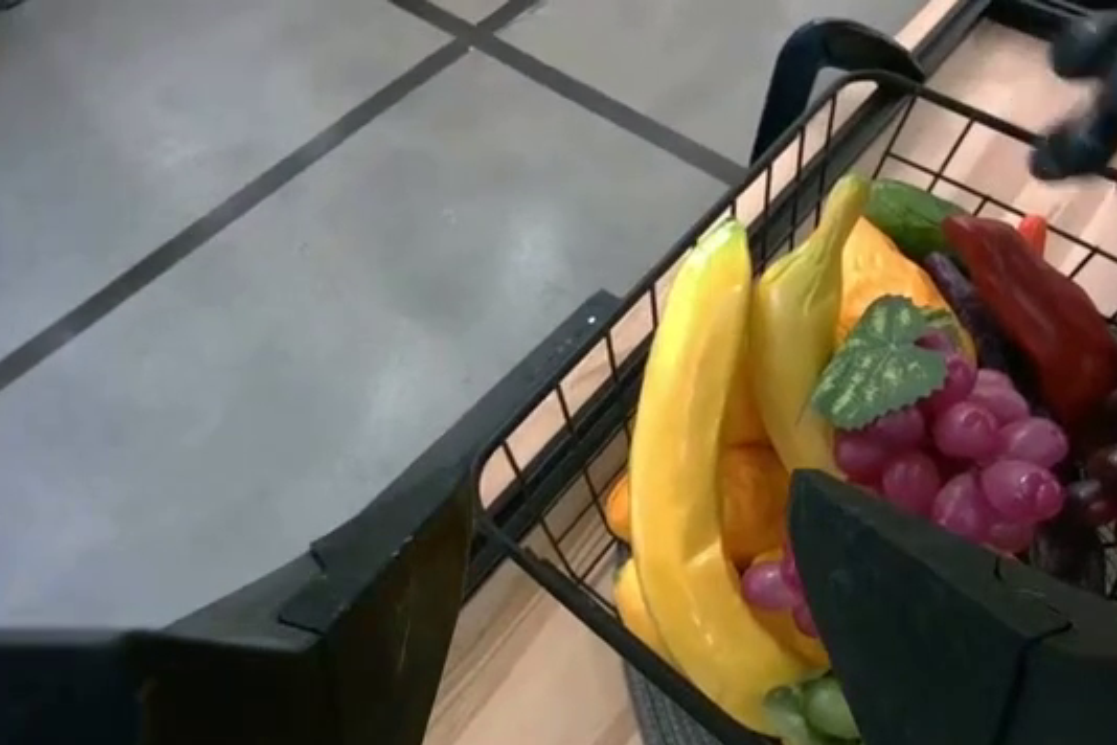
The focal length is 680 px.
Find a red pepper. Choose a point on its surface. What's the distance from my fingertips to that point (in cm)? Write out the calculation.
Where the fingertips would meet: at (644, 500), depth ≈ 11.0 cm
Red pepper: at (1040, 314), depth ≈ 25.8 cm
Forward = object depth - fingertip depth = 25.8 - 11.0 = 14.8 cm
Right of the fingertips ≈ 16.6 cm
Down from the fingertips ≈ -4.5 cm
Distance = √(forward² + right² + down²) = √(14.8² + 16.6² + (-4.5)²) = 22.7 cm
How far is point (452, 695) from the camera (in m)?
0.31
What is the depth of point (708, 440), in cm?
24.8
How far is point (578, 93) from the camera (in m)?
1.75
